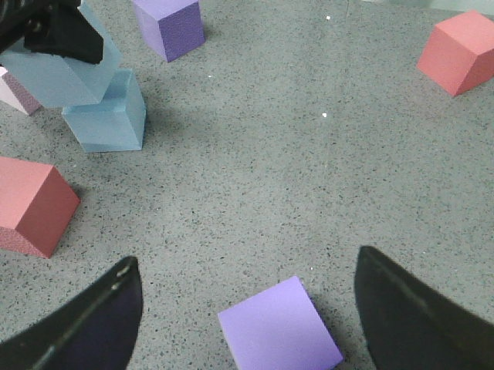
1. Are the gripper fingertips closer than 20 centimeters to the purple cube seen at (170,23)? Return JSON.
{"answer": false}
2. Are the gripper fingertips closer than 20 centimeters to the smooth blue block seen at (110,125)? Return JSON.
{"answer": false}
